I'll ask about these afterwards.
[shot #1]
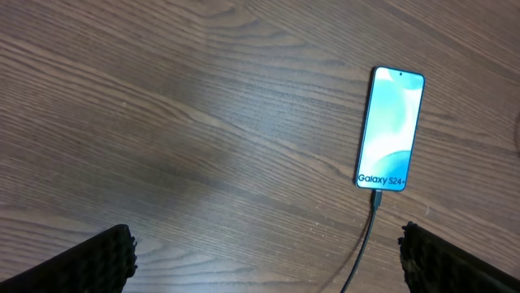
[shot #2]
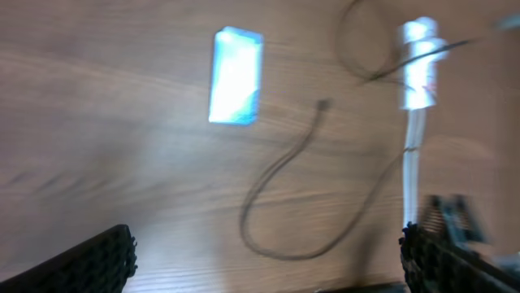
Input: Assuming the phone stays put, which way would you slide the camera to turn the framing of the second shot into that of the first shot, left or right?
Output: left
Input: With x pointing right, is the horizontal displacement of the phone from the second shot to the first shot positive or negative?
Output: positive
